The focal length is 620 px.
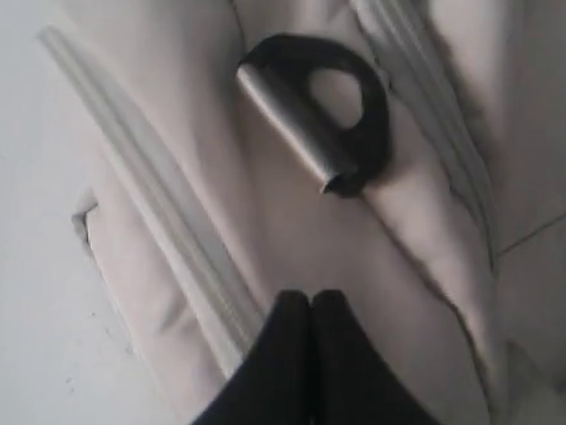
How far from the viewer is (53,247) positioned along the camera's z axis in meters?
0.38

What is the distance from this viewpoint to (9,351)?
370 millimetres

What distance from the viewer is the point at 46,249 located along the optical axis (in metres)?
0.38

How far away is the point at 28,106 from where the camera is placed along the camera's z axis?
0.40 m

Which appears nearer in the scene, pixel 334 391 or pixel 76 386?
pixel 334 391

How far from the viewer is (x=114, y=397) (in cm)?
36.2

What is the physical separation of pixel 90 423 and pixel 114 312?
6.0cm

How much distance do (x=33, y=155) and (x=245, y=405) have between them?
1.143ft

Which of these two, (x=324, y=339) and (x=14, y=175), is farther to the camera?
(x=14, y=175)

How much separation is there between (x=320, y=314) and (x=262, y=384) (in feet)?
0.07

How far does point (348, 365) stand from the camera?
0.09m

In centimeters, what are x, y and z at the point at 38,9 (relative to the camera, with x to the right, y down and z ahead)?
(-16.0, -13.3, 40.7)

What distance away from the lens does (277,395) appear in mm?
82

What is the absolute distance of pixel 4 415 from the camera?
364mm

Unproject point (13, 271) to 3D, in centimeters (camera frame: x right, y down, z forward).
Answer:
(-15.9, 3.4, 37.8)

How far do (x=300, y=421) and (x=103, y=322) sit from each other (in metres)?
0.31

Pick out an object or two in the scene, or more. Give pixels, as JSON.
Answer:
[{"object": "duffel bag", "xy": [556, 87]}]
